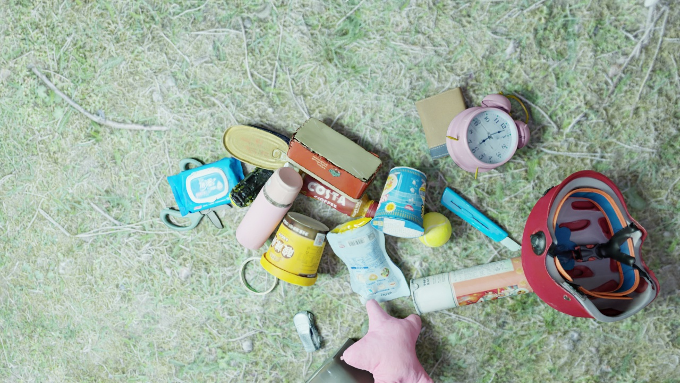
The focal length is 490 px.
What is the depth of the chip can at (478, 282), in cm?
91.5
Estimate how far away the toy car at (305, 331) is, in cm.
103.8
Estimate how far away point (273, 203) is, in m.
0.93
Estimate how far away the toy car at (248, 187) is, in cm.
98.7
